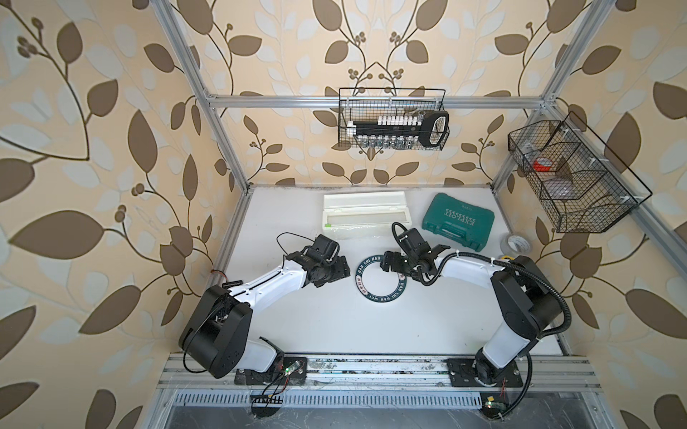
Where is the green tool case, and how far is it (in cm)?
(467, 224), 103.0 cm
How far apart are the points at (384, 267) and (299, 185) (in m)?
0.62
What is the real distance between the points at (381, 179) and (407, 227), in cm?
33.0
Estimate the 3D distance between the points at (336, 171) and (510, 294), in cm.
88.4
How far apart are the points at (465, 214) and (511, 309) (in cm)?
61.9
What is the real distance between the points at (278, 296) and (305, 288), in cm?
9.2
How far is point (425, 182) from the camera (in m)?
1.25
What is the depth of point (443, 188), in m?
1.23
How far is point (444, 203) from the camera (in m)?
1.12
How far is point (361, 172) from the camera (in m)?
1.21
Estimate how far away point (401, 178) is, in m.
1.23
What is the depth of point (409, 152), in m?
1.13
